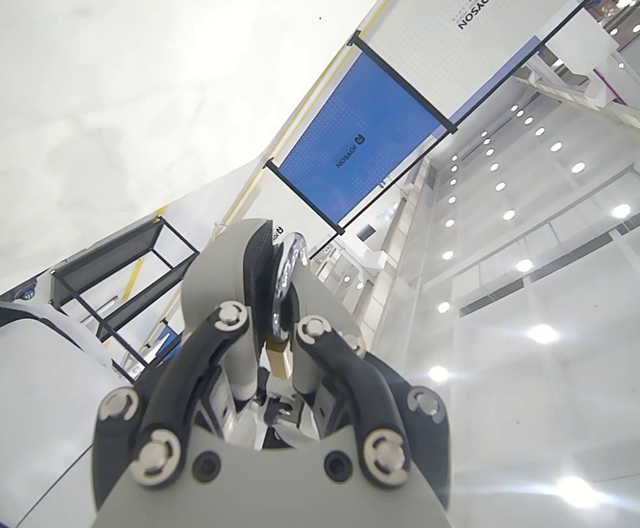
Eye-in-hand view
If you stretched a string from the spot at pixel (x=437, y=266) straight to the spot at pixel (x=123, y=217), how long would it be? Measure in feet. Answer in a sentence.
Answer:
That's roughly 39.4 ft.
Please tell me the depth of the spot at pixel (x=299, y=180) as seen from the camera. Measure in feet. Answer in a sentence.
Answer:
I'd estimate 11.4 ft.
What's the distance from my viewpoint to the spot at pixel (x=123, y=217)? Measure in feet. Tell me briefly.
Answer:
Depth: 1.1 ft.
